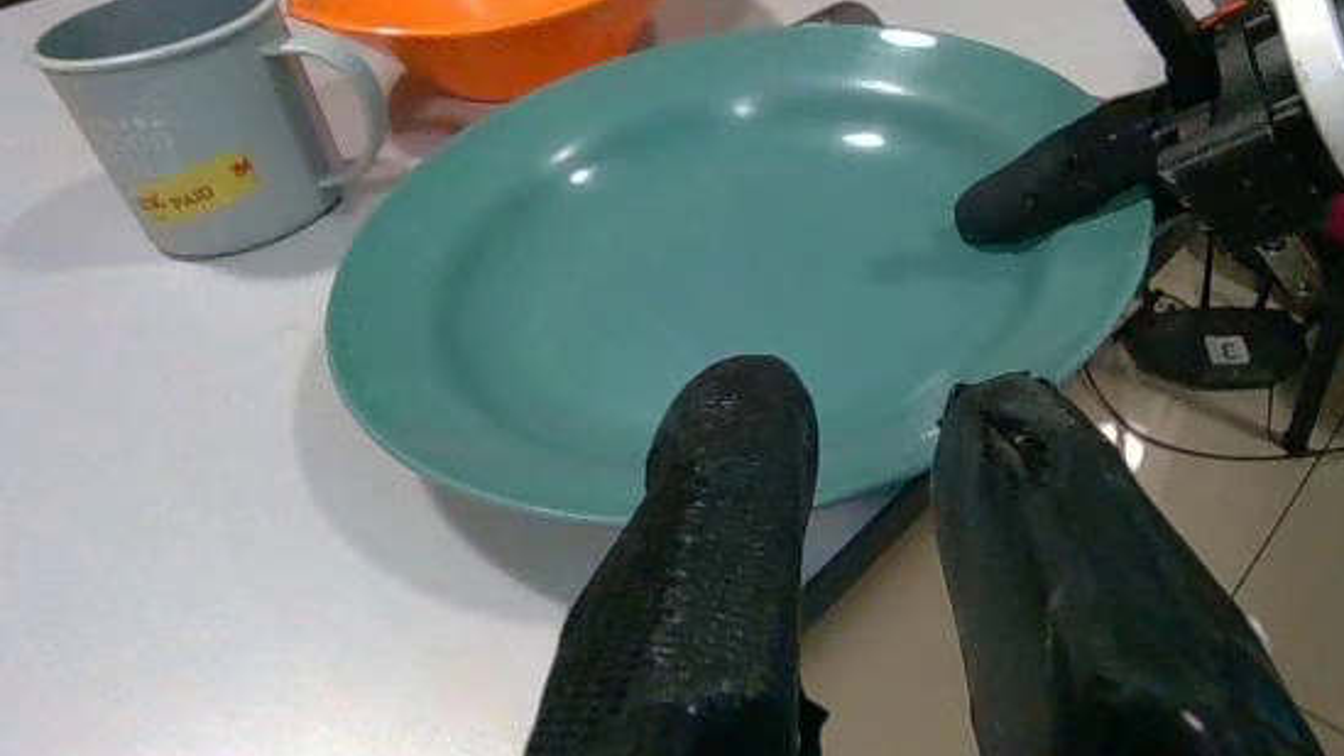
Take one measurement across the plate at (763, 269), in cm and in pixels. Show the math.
True size ~ 21.1 cm
Opposite edges: (329, 318), (1149, 227)
Apparent size = sqrt((1149 - 329)**2 + (318 - 227)**2) = 825 px
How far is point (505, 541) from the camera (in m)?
0.24
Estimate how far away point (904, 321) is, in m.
0.27
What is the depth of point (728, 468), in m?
0.07
